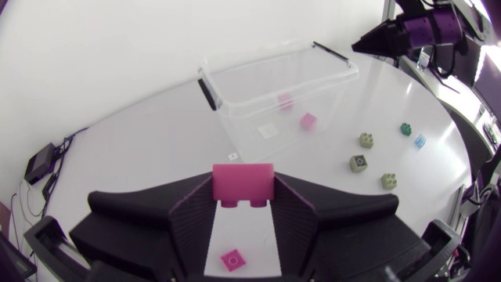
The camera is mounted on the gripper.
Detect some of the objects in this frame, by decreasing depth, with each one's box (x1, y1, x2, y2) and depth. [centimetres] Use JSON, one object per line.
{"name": "olive green toy brick", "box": [359, 132, 373, 149], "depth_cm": 35.0}
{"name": "olive green toy brick", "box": [350, 155, 368, 172], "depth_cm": 31.2}
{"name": "olive green toy brick", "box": [381, 174, 397, 190], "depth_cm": 27.0}
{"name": "clear plastic storage box", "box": [200, 45, 359, 162], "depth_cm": 22.9}

